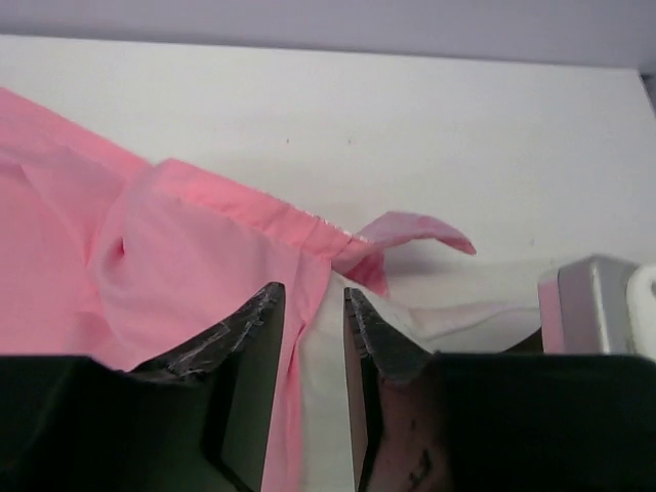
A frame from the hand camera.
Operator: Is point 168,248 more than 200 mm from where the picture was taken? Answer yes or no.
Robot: yes
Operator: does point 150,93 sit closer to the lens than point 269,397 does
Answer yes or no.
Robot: no
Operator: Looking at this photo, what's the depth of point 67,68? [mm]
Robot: Looks like 486 mm.
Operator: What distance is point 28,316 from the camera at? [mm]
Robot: Estimated at 395 mm.
